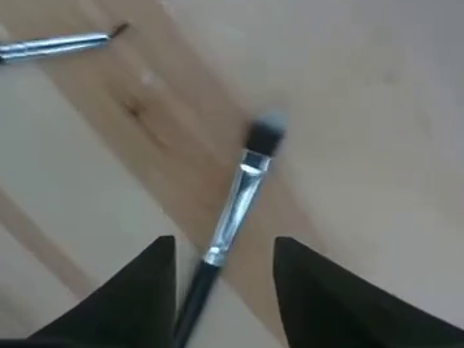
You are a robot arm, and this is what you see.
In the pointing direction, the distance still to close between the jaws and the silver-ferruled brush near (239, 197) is 29 mm.
